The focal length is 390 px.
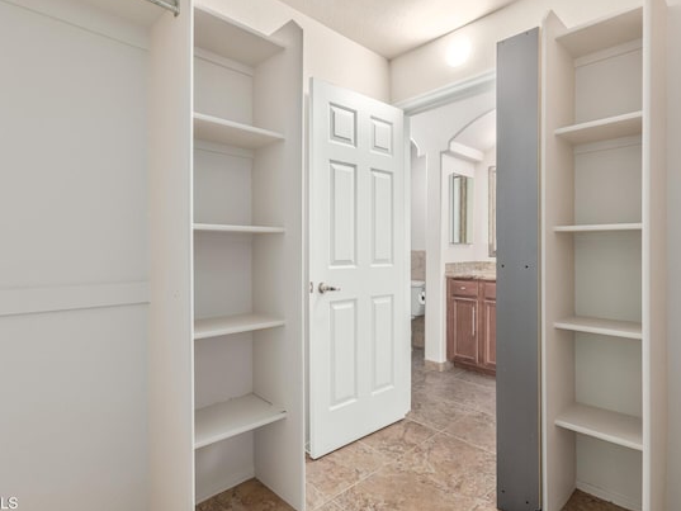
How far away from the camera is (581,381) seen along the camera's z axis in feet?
6.40

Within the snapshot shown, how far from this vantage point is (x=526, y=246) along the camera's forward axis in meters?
1.71

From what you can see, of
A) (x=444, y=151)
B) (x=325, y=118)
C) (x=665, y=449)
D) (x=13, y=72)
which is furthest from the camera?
(x=444, y=151)

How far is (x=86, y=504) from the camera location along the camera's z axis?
1.52m

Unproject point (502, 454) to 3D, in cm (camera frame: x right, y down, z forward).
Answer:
(74, 91, 180)

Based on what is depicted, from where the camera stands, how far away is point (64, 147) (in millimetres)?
1459

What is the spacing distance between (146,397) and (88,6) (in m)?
1.58

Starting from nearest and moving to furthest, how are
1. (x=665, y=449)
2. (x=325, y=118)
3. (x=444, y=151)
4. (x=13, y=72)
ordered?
(x=13, y=72)
(x=665, y=449)
(x=325, y=118)
(x=444, y=151)

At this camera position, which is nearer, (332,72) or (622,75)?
(622,75)

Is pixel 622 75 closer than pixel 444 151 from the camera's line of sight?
Yes

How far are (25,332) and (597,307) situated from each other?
7.86 feet

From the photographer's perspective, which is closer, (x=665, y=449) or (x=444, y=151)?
(x=665, y=449)

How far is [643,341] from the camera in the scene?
1.46 metres

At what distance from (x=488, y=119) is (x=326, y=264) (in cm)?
262

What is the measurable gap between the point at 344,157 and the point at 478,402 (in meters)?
2.15

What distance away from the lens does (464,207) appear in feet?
14.3

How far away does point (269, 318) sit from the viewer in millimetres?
1843

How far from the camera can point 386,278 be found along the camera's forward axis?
2.64m

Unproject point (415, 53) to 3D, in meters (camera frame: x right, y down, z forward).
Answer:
(0.51, -1.38, 2.71)

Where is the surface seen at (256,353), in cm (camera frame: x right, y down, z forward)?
(-43, 50, 200)

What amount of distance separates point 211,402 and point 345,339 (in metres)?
0.86

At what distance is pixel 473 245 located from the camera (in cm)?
452

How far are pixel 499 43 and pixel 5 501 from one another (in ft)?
8.74
